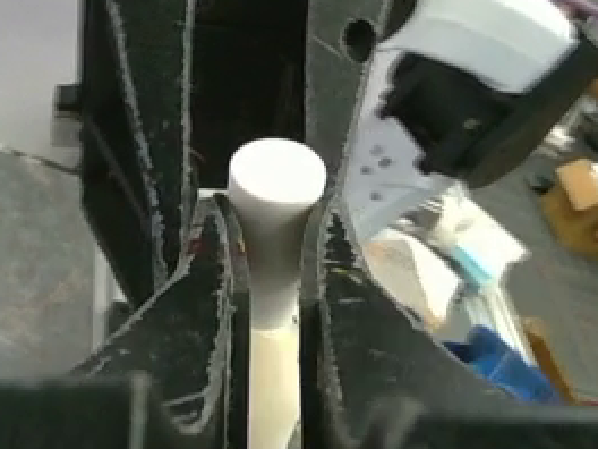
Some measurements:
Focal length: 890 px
Which lies at a shorter distance from the camera: the point at (89, 339) or the cap seen at (272, 236)? The cap seen at (272, 236).
whats closer to the camera the point at (132, 277) or the point at (306, 275) The point at (306, 275).
how far apart the cap seen at (272, 236) and the point at (306, 275) About 15 mm.
How far does the camera sit from the point at (535, 82)? About 520 mm.
Report the depth value at the point at (562, 255). About 3301 mm.
From the camera, how far is the point at (578, 212)? About 3349 mm.
Are the camera and the point at (293, 119) more than 90 mm apart? Write 1 for yes and 0 for no. 1
